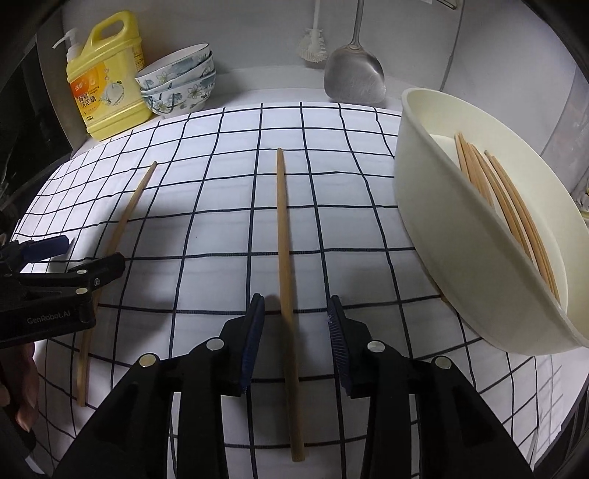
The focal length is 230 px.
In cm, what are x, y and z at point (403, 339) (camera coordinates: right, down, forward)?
(6.5, 5.3, 11.8)

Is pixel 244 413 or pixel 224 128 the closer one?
pixel 244 413

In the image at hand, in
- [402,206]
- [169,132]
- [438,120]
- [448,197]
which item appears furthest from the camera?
[169,132]

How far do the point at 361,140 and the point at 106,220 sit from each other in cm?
27.6

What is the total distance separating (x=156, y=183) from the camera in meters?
0.182

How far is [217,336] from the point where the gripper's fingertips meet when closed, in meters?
0.049

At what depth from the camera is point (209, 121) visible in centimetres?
22.4

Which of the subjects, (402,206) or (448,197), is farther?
(402,206)

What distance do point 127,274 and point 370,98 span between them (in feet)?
1.202

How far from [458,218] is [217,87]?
0.397m

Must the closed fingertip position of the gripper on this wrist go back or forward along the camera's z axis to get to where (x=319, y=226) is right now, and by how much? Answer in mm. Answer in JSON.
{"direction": "forward", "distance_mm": 29}

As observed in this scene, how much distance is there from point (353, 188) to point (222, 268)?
0.121m

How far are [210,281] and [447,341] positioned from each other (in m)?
0.159

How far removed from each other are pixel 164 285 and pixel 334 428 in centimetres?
13.4

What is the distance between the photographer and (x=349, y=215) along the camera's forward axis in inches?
6.49

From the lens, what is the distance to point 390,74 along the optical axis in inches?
11.82

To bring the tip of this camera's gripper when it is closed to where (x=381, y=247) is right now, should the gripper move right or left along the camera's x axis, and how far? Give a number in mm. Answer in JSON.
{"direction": "right", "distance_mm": 59}

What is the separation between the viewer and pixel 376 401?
52mm

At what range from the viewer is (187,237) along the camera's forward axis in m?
0.150

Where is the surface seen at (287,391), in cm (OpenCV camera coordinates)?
(-0.4, 7.3, 10.2)

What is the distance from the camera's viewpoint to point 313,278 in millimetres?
138

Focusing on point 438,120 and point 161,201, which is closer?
point 161,201

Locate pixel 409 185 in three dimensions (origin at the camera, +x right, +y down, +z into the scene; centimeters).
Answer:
(7.6, -4.4, 13.4)

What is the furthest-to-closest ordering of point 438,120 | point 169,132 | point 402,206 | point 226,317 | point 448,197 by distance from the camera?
point 169,132 → point 438,120 → point 402,206 → point 226,317 → point 448,197

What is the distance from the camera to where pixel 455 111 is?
0.183m

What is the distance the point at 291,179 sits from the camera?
183mm

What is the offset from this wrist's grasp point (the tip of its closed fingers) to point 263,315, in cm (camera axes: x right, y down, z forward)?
(-1.7, -0.4, -1.9)
